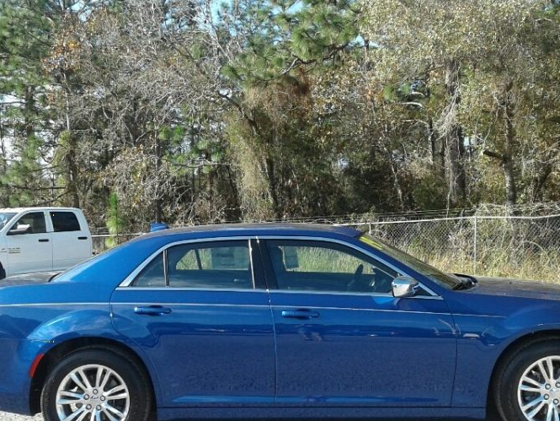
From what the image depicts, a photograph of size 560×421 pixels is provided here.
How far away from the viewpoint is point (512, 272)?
1428 cm

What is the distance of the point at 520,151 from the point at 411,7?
5.31m

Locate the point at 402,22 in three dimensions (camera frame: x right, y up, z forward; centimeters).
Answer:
(281, 432, 1706)

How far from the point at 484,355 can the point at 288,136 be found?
17650 millimetres

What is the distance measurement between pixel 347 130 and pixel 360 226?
650 centimetres

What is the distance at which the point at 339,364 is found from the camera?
16.9ft

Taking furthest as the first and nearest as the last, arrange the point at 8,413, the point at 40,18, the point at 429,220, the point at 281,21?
the point at 40,18 → the point at 281,21 → the point at 429,220 → the point at 8,413

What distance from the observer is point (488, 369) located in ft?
16.9

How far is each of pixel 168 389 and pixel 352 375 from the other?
1.31 meters

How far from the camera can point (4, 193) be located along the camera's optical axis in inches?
1116

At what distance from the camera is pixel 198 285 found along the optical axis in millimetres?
5465

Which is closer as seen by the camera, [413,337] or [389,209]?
[413,337]

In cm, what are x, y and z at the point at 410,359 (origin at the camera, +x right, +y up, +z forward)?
(91, -104, 514)

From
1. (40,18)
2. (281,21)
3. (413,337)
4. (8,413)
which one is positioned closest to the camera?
(413,337)

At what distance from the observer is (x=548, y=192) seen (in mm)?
20569

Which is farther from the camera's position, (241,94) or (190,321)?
(241,94)

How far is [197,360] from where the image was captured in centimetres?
519

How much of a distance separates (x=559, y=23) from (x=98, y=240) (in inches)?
621

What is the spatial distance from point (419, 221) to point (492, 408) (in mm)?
10583

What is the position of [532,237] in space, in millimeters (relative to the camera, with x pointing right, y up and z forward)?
(5085, -543, 14849)

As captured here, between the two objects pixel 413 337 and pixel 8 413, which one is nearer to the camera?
pixel 413 337

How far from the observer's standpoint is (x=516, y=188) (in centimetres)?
2095

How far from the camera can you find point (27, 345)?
526 cm
